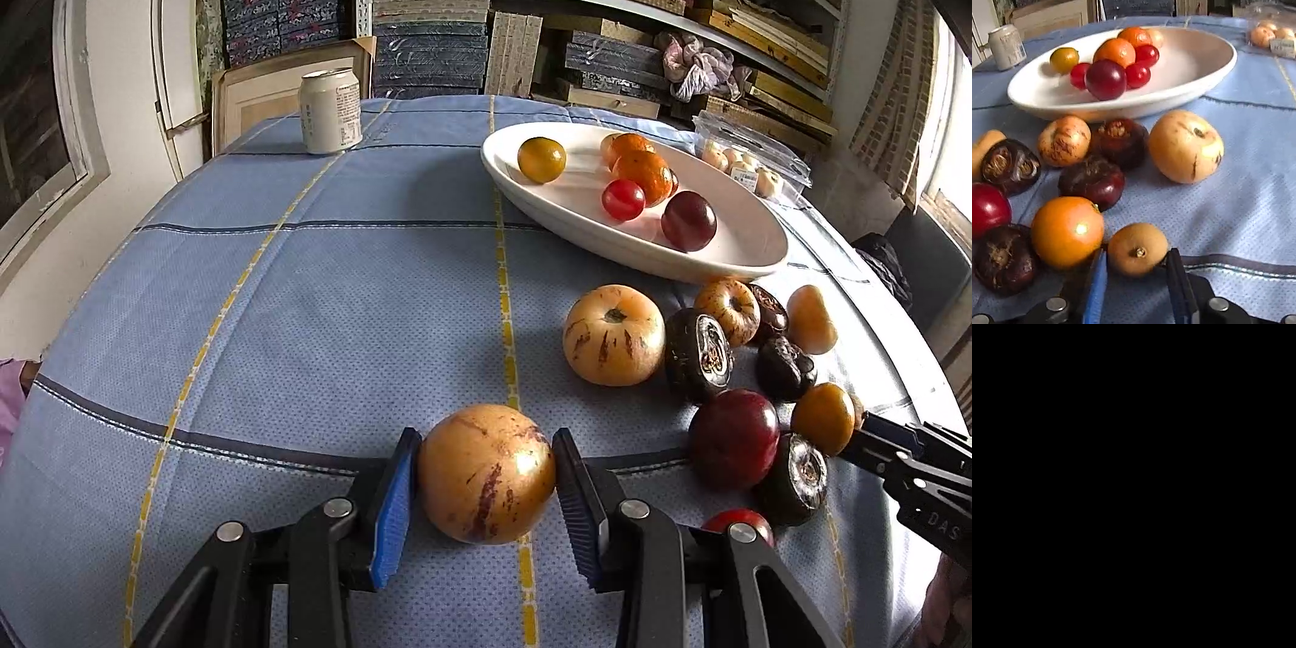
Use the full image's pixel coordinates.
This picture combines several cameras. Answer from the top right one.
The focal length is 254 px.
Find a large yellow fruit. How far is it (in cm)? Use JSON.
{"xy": [1186, 145], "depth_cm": 13.9}
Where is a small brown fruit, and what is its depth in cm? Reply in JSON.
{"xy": [1137, 255], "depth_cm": 11.2}
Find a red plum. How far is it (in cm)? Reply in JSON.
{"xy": [982, 209], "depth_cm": 13.4}
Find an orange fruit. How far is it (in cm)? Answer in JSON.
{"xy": [1068, 232], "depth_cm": 11.3}
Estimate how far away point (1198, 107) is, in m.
0.22
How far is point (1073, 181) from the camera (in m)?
0.15
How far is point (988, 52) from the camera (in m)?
1.21
